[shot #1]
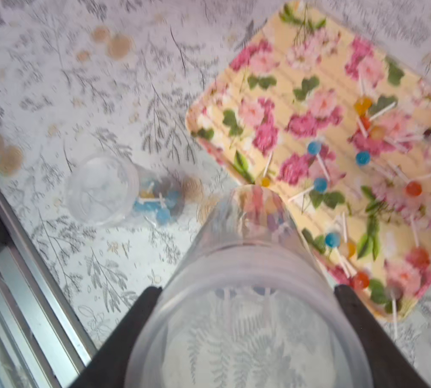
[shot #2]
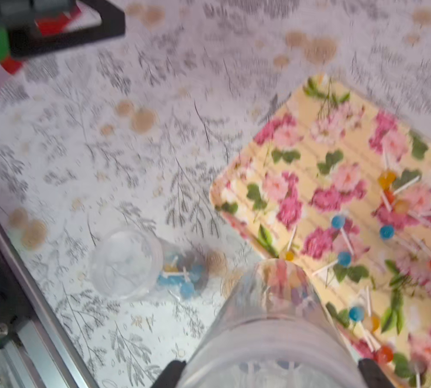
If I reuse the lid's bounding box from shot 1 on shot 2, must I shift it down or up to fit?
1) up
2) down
2
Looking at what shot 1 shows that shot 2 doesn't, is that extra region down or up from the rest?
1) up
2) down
2
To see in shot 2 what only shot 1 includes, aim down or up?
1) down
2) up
1
